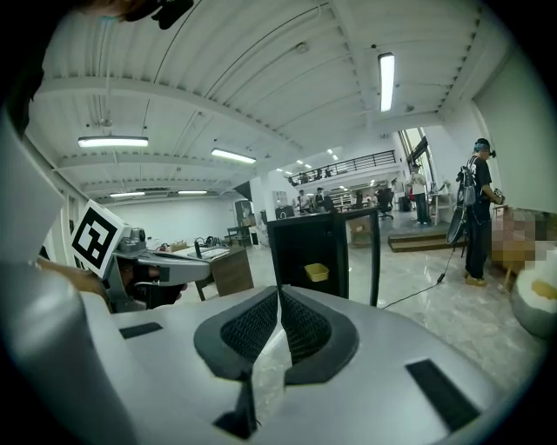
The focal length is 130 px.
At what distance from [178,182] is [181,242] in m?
2.178

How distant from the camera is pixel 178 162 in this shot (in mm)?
2575

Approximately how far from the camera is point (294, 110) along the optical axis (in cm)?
192.5

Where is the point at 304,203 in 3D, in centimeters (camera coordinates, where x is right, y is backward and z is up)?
(85.1, -460.0, 63.5)

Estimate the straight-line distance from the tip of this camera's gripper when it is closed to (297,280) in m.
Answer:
0.764

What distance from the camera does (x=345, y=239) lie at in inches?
20.74

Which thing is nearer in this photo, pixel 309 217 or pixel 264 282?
pixel 309 217

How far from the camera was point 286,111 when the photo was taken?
1.934m

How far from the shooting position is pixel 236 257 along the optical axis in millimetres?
1356

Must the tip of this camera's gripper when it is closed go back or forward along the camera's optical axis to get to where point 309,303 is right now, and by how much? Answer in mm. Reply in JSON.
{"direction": "back", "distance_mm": 29}

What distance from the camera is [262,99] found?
1569mm

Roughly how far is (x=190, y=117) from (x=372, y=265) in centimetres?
292.1

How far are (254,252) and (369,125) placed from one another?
442.3cm

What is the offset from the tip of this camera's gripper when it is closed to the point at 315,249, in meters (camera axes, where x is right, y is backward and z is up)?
(0.216, -0.649, -0.109)

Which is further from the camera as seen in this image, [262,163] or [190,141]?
[262,163]

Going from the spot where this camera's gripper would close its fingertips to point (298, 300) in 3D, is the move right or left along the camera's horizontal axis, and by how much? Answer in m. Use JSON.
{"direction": "right", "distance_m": 0.019}

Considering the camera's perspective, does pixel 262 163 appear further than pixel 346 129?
Yes

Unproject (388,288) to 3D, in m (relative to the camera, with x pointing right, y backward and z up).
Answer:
(1.338, -1.246, -0.834)

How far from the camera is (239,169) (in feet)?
13.204

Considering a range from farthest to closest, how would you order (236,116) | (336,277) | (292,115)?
(292,115), (236,116), (336,277)

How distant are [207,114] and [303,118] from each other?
174.3 cm

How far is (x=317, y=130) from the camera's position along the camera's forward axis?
8.665 feet

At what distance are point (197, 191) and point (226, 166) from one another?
5.987 feet

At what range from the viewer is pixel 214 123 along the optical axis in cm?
186.3

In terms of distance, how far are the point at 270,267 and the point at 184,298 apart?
5.453 feet

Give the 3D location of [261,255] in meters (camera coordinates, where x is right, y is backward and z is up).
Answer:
(-0.502, -3.454, -0.901)

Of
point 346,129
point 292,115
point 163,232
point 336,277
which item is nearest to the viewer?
point 336,277
